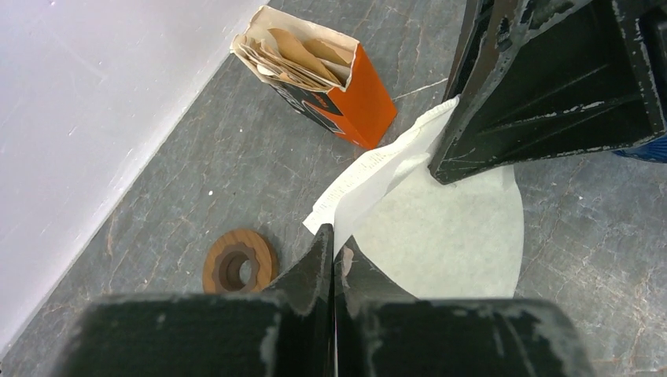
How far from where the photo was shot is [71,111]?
462mm

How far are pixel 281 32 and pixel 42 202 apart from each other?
0.458 meters

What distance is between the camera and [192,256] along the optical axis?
45.9cm

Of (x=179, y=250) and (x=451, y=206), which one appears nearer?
(x=451, y=206)

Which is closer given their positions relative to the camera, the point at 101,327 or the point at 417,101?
the point at 101,327

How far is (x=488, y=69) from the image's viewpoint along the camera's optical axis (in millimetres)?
106

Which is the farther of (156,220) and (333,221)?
(156,220)

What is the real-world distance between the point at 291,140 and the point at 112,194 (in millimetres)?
338

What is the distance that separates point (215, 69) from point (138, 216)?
26.2 cm

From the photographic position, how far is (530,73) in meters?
0.103

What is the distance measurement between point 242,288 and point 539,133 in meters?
0.341

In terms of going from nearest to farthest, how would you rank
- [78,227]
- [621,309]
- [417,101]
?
[621,309] < [417,101] < [78,227]

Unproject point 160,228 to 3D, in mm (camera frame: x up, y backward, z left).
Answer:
(-58, -497, 261)

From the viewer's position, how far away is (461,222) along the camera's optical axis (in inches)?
6.14

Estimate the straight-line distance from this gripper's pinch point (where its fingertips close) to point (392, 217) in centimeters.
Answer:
2.6

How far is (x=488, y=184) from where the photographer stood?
16.1 centimetres

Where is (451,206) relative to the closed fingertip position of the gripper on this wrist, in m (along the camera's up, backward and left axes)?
(0.011, -0.007, -0.054)

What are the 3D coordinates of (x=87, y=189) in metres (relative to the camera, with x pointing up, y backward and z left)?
(0.000, -0.536, 0.399)

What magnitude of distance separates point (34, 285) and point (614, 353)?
0.782 metres

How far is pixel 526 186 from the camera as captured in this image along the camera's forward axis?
31.9cm

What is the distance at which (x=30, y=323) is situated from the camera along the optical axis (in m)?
0.557

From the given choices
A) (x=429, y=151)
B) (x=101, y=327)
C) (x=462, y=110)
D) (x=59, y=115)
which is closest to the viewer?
(x=101, y=327)

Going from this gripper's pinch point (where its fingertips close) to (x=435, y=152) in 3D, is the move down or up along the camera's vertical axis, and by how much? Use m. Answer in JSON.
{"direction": "up", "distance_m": 0.035}

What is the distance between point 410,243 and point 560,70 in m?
0.085

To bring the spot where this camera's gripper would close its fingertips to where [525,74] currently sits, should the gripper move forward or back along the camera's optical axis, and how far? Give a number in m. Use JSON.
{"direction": "back", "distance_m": 0.046}

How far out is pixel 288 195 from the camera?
42.3cm

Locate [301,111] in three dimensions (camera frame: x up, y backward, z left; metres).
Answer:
(0.097, -0.418, 0.046)
